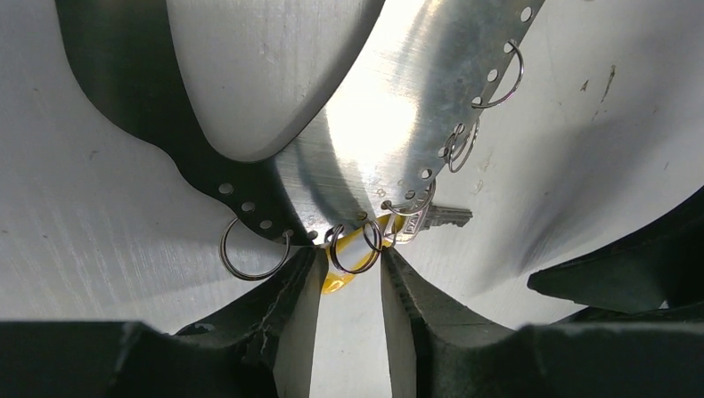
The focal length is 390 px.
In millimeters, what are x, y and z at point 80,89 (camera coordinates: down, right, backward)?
(-26, -65, -92)

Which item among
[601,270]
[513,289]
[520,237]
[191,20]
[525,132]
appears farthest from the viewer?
[513,289]

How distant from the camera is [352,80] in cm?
12.0

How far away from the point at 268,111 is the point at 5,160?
0.07 m

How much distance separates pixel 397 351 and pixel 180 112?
8.2 cm

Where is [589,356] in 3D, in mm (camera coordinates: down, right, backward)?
(13, 20, -31)

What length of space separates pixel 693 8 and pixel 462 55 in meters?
0.19

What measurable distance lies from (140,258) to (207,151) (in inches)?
1.61

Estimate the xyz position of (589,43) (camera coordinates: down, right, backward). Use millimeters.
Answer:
(-76, 115, -187)

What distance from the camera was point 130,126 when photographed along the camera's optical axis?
99mm

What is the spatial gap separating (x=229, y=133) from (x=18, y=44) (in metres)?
0.05

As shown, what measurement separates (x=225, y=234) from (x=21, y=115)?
0.204ft

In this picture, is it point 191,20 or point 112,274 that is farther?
point 112,274

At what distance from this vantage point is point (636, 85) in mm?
232

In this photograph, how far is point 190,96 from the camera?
105mm

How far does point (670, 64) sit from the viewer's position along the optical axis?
242 millimetres

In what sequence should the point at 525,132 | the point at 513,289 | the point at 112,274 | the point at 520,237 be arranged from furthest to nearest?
the point at 513,289 > the point at 520,237 > the point at 525,132 > the point at 112,274

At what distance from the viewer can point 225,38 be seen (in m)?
0.10

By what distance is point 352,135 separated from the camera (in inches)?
5.09

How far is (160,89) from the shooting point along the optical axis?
0.10 metres

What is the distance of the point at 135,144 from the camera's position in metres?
0.10

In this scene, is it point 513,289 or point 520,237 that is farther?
point 513,289

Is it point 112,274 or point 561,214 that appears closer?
point 112,274
